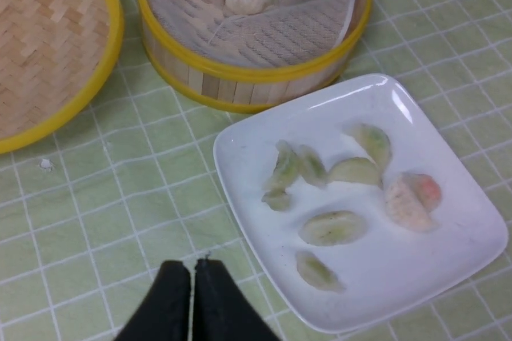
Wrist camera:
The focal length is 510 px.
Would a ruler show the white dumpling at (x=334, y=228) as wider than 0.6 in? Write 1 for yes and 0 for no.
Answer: 1
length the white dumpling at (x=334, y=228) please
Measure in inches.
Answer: Roughly 2.8 in.
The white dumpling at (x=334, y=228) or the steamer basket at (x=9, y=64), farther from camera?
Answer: The steamer basket.
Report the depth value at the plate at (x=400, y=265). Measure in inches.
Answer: Roughly 19.6 in.
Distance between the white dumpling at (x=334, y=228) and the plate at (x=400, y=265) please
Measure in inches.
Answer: Roughly 2.9 in.
